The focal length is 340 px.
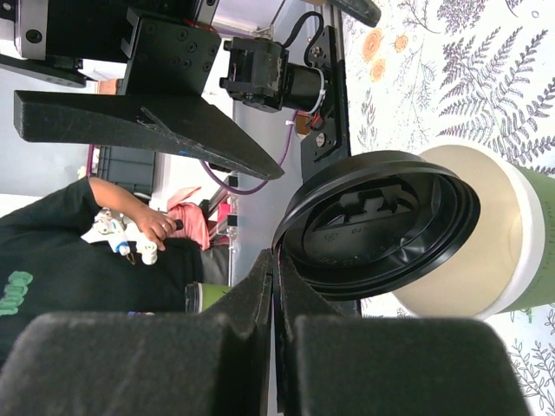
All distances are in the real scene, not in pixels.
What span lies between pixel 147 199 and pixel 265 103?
2004mm

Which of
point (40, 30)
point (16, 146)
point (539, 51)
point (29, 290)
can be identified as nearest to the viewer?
point (40, 30)

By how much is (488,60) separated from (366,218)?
0.201 metres

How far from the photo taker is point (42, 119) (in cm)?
14.5

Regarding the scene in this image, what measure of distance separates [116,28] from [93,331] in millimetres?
177

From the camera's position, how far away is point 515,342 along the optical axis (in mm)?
227

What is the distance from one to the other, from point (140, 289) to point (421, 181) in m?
0.980

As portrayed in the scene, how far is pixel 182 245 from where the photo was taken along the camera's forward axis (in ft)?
3.729

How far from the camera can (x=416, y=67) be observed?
335mm

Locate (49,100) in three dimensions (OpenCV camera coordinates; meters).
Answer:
(-0.097, -0.047, 0.144)

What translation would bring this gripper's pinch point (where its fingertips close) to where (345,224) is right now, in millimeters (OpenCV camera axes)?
(34, -13, 13)

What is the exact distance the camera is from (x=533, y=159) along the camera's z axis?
22.6cm

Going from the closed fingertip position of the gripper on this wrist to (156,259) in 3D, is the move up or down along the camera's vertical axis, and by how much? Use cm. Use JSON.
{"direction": "down", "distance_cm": 12.6}

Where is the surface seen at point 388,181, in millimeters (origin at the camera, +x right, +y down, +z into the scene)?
(48, -13, 147)

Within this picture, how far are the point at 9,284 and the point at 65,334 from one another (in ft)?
3.531

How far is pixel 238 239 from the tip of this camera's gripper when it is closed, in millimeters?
733

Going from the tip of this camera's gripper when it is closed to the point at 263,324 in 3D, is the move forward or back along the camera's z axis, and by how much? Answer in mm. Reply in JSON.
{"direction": "back", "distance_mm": 79}

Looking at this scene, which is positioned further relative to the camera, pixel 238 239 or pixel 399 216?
pixel 238 239

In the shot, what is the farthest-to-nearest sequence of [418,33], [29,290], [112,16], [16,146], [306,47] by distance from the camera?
1. [16,146]
2. [29,290]
3. [306,47]
4. [418,33]
5. [112,16]

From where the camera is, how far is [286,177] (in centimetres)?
61.5

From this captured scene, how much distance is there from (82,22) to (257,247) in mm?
600

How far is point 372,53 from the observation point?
0.405m

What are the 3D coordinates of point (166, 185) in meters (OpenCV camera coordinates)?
(-0.757, -0.177, 2.325)

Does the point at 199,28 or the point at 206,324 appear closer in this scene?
the point at 206,324

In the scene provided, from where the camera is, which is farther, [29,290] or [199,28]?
[29,290]

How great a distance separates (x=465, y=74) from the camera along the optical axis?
0.925ft

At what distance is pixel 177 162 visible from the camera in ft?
7.787
